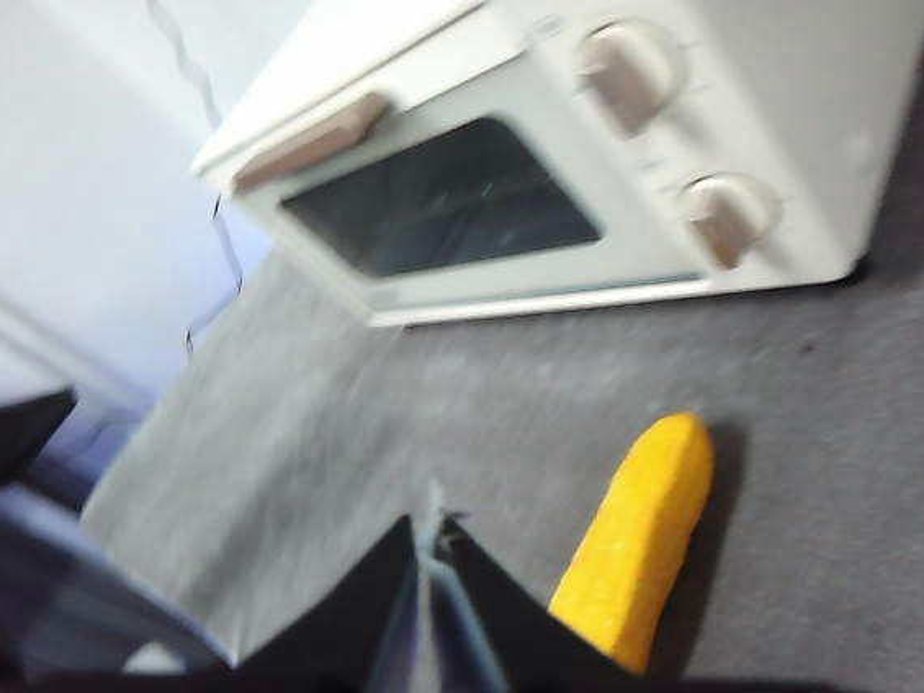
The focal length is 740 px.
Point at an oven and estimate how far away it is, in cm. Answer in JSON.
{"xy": [547, 182], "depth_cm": 33.0}
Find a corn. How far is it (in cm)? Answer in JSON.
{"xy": [636, 541], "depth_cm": 29.4}
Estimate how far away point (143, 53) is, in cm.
156.0
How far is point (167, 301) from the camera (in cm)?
176.4
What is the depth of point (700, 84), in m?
0.248
